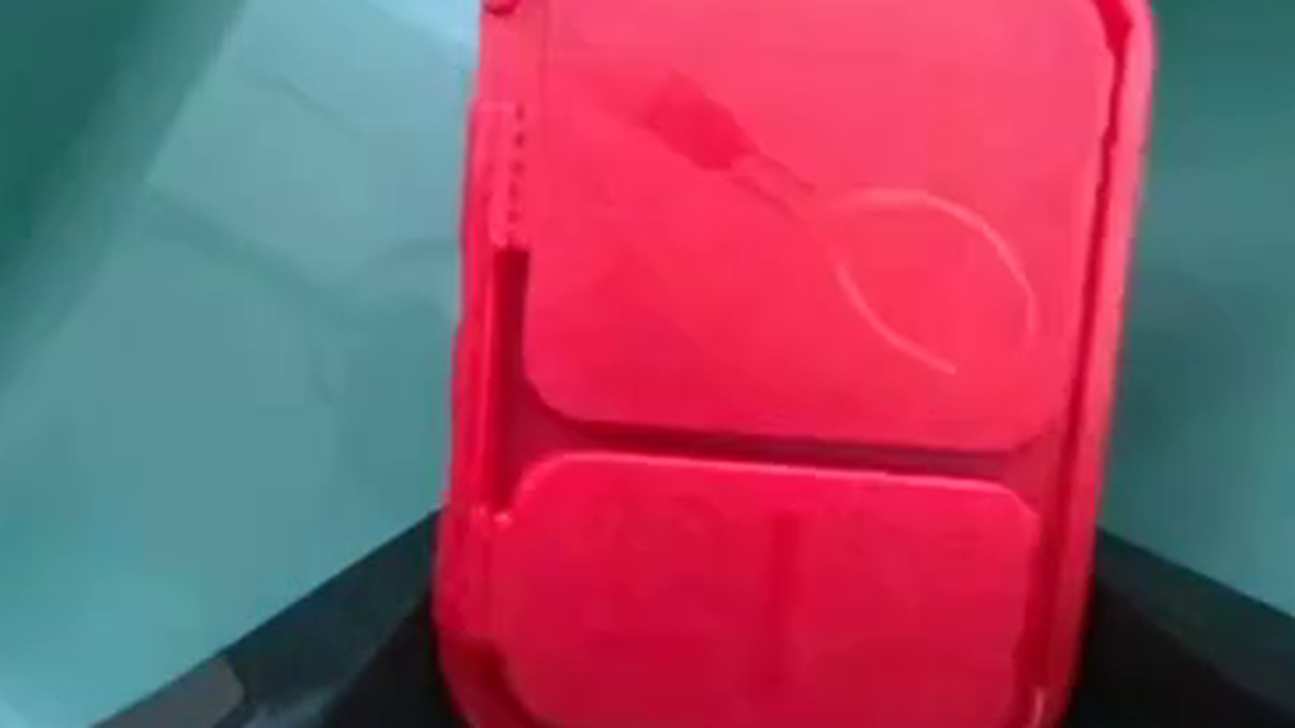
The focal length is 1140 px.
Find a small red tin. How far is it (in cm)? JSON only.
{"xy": [792, 334], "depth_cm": 7.9}
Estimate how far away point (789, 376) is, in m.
0.079
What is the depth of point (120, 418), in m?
0.167
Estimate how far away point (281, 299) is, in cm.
16.5
